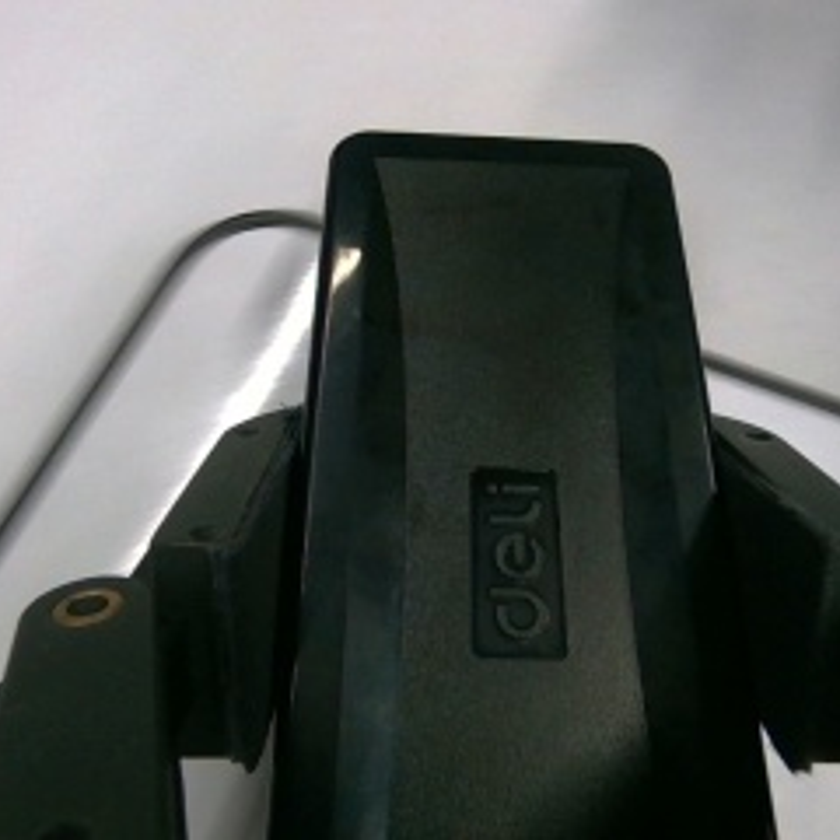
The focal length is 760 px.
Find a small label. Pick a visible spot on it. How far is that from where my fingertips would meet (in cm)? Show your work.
Where the fingertips would meet: pixel (492, 470), depth ≈ 11.4 cm
Small label: pixel (516, 516), depth ≈ 7.9 cm
Ahead = object depth - fingertip depth = 7.9 - 11.4 = -3.5 cm
Right of the fingertips ≈ 0.0 cm
Down from the fingertips ≈ 0.2 cm
Distance = √(ahead² + right² + down²) = √((-3.5)² + 0.0² + 0.2²) = 3.5 cm
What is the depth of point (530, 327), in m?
0.087
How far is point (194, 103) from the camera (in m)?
0.157
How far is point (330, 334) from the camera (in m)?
0.085
